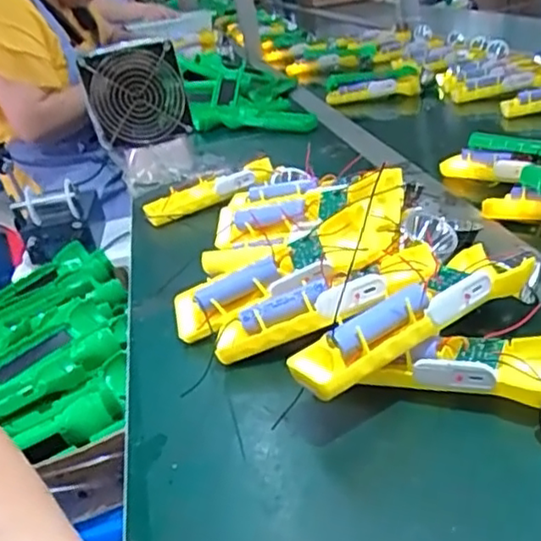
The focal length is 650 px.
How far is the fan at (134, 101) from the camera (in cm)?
83.8
